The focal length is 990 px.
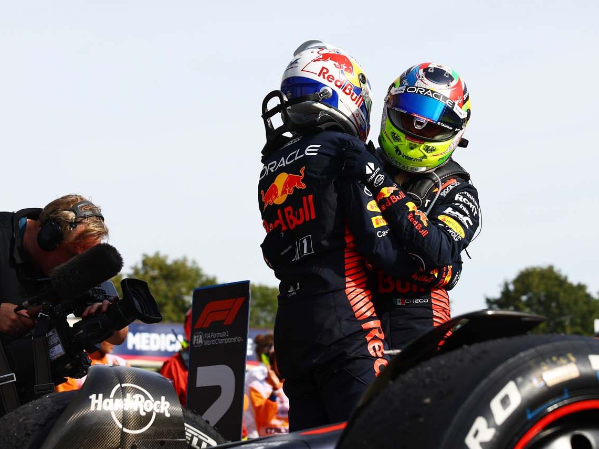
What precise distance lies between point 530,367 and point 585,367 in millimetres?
104

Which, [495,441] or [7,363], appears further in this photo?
[7,363]

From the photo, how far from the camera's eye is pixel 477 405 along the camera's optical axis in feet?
5.11

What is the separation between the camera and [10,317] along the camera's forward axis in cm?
414

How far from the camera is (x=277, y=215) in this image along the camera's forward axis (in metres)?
3.46

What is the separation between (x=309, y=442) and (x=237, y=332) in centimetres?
293

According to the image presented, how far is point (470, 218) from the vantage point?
3503 mm

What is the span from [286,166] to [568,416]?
1.91m

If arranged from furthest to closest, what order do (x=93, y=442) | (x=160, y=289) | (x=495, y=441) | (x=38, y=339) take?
(x=160, y=289) → (x=38, y=339) → (x=93, y=442) → (x=495, y=441)

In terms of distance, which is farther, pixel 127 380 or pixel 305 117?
pixel 305 117

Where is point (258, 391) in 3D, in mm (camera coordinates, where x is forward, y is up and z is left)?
(9379, -1578, 390)

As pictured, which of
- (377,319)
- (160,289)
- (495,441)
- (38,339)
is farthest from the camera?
(160,289)

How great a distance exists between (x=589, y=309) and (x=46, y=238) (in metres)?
61.3

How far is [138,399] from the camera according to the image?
2890mm

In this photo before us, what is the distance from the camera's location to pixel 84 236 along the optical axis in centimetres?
439

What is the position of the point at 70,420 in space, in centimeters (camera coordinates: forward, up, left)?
(272, -53, 62)

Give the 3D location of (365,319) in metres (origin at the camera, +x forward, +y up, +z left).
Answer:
(3.26, -0.31, -0.22)

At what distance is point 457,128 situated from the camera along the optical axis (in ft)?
12.4

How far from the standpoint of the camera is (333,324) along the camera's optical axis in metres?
3.23

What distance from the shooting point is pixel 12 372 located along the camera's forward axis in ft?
14.0

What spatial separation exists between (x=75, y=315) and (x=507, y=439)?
3112 millimetres

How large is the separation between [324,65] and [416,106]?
39 centimetres
